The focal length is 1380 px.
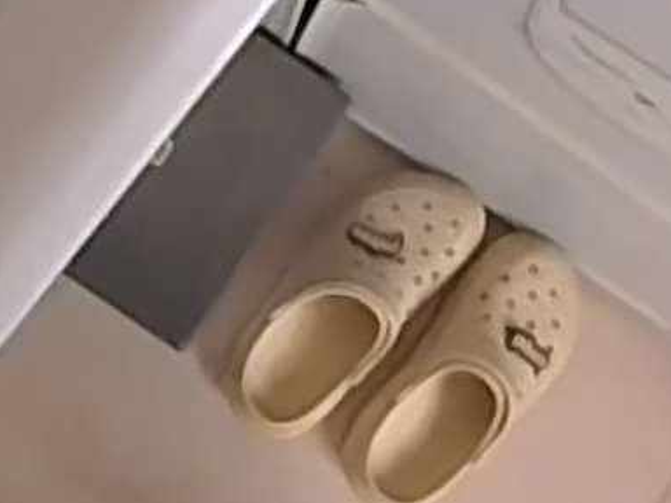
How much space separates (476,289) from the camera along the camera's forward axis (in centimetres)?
110.3

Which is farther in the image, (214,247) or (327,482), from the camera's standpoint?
(327,482)

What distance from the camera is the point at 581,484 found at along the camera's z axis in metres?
1.165

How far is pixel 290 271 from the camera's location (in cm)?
111.8

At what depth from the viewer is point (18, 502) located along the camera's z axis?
1123 millimetres

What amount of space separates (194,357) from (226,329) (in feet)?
0.114

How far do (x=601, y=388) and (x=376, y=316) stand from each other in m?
0.219

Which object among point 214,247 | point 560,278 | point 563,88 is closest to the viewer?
point 563,88

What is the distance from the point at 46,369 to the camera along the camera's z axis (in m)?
1.121

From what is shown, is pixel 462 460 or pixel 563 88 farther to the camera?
pixel 462 460

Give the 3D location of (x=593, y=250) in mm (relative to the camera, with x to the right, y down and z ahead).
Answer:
(207, 0, 1145)

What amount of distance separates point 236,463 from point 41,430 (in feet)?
0.541

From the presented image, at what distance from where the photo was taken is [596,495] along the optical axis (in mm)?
1166

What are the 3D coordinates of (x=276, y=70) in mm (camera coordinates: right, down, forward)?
(-42, -129, 991)

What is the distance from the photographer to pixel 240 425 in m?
1.132

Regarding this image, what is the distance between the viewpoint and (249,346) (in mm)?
1091

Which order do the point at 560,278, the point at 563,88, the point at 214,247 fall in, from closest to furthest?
the point at 563,88, the point at 214,247, the point at 560,278

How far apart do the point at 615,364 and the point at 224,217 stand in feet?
1.198

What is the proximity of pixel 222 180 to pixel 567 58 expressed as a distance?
14.11 inches

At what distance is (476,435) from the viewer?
1.096 metres

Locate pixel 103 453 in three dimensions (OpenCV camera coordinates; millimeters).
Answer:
(-192, 168, 1135)

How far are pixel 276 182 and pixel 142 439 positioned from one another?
0.860 ft

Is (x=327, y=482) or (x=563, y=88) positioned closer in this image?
(x=563, y=88)
